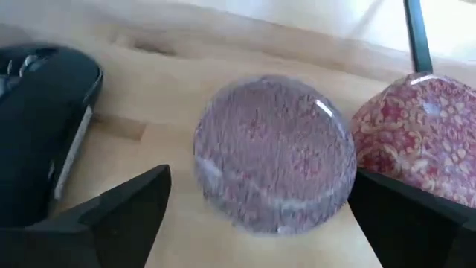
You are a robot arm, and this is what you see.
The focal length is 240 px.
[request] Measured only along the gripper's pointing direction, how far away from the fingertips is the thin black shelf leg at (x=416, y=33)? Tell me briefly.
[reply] 9.8 cm in the pointing direction.
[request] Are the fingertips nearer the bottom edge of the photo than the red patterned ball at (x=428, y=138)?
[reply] Yes.
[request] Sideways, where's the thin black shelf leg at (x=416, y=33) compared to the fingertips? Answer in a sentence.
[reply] It's 12.4 cm to the right.
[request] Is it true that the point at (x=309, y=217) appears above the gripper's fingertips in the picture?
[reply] No.
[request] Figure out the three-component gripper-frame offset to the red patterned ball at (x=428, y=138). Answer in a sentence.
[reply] You'd move 6.1 cm to the right, 2.3 cm up and 1.2 cm back.
